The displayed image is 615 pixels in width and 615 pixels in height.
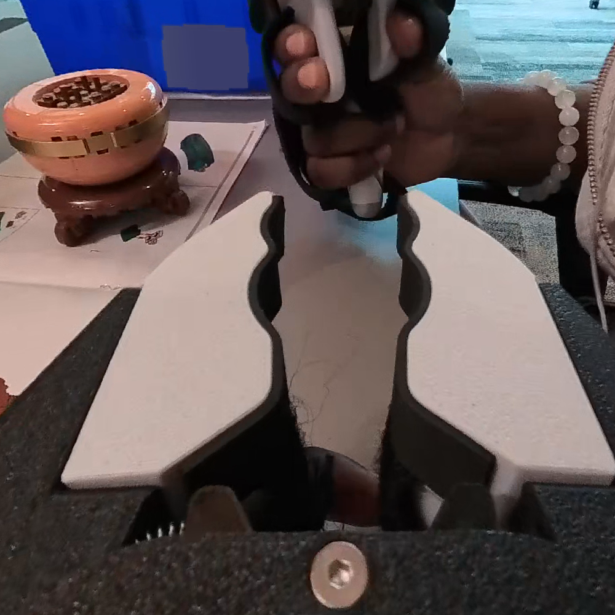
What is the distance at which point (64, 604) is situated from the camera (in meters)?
0.055

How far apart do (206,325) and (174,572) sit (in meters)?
0.040

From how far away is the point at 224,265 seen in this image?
3.94 inches

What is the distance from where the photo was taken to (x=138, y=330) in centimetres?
8.8

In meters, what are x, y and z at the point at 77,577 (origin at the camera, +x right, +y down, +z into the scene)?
(-0.023, 0.026, 0.057)

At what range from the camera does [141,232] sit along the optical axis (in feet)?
0.947

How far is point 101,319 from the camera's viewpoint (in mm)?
91

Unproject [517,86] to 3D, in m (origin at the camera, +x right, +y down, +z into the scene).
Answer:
(0.118, -0.125, 0.254)

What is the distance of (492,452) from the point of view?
0.067 metres

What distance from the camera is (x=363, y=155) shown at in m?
0.220

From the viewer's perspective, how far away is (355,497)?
176mm

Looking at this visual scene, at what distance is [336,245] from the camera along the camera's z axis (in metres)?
0.270

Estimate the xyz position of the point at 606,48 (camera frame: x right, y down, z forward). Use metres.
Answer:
(1.585, -1.374, 2.333)
